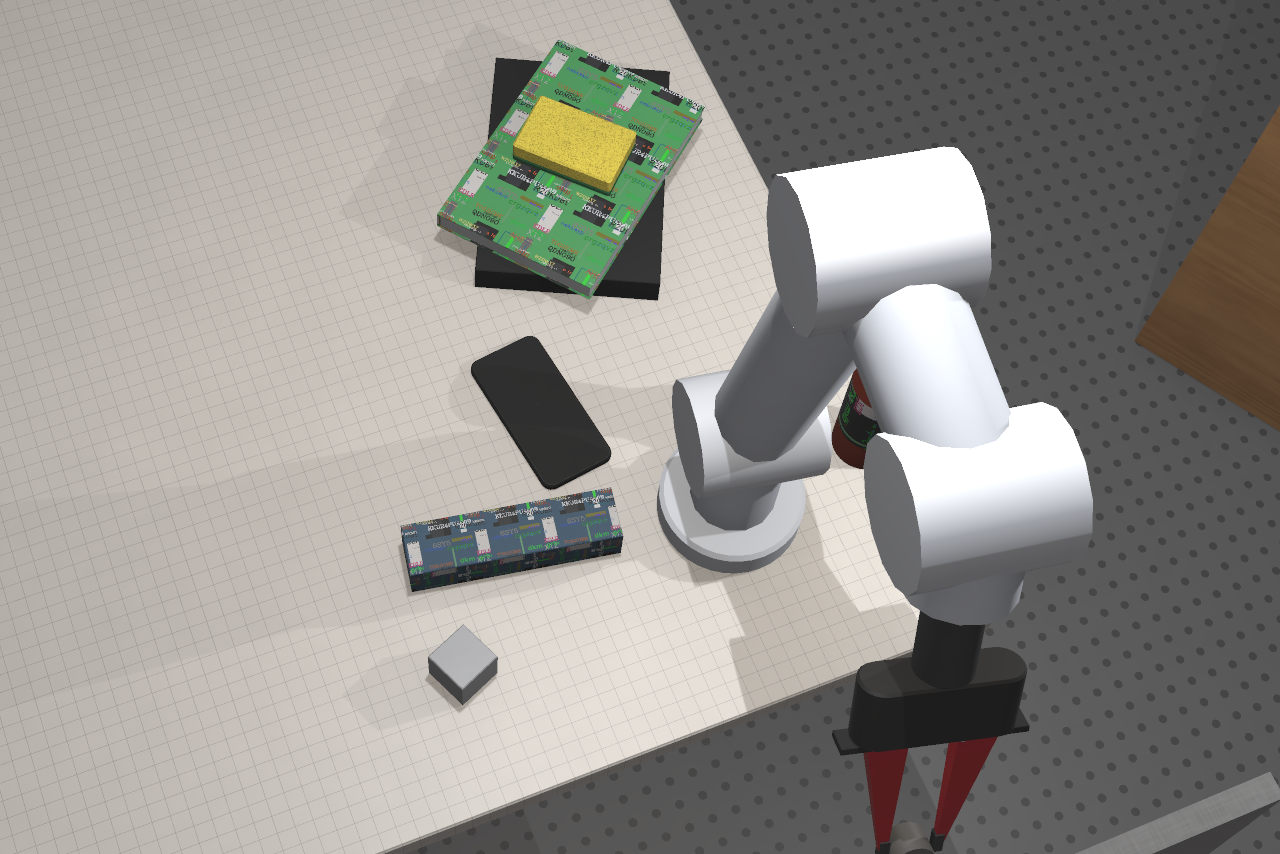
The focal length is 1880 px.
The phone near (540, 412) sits 6 feet from the camera.
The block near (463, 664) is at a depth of 5 feet.
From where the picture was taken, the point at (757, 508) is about 5 feet away.
